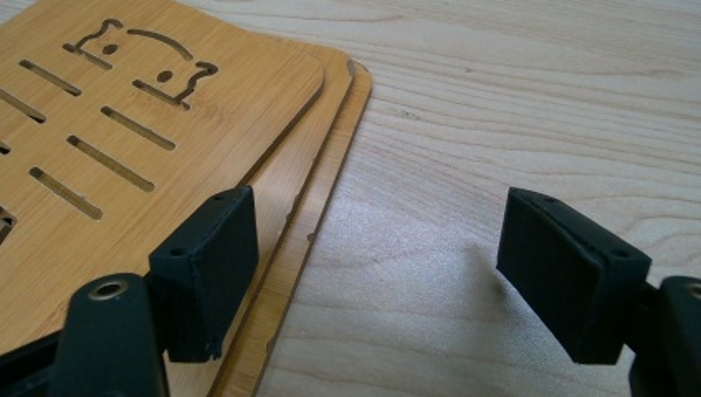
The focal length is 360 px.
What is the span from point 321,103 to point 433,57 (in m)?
0.05

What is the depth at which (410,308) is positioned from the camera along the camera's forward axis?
104 mm

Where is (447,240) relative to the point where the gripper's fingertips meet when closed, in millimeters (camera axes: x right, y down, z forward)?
(22, 7, 1)

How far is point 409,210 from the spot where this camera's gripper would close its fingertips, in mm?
12

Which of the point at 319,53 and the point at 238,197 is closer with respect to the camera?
the point at 238,197

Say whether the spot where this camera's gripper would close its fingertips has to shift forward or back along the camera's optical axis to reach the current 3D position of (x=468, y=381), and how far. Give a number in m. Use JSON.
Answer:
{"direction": "back", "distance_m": 0.018}

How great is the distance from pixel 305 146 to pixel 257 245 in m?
0.04

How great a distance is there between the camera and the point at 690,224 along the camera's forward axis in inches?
4.40

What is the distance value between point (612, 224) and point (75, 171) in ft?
0.58

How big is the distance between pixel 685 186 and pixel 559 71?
5.9 cm

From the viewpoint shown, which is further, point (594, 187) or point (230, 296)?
point (594, 187)

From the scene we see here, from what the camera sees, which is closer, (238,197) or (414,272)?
(238,197)

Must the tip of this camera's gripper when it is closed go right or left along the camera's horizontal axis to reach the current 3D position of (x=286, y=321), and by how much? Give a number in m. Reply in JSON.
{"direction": "left", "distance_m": 0.027}

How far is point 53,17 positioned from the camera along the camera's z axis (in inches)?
6.14

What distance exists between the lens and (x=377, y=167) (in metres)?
0.13

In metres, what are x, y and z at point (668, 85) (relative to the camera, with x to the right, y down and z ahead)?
(0.122, -0.043, 0.137)

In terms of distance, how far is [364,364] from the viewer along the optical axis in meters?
0.10

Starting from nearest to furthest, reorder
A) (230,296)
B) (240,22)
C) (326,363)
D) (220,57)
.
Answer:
(230,296)
(326,363)
(220,57)
(240,22)

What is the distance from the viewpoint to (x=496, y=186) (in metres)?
0.12

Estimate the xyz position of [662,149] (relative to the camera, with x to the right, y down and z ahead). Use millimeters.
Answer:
(109, -17, 124)

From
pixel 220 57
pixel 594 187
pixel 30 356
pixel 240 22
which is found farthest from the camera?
pixel 240 22

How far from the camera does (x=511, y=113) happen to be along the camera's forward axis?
5.28 inches

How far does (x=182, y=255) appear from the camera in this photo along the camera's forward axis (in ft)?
0.21

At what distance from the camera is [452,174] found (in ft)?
0.41

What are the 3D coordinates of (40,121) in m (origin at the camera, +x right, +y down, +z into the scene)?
(-0.117, -0.029, 0.135)

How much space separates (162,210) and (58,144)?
0.05 meters

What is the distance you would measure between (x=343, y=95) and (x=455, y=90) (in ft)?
0.15
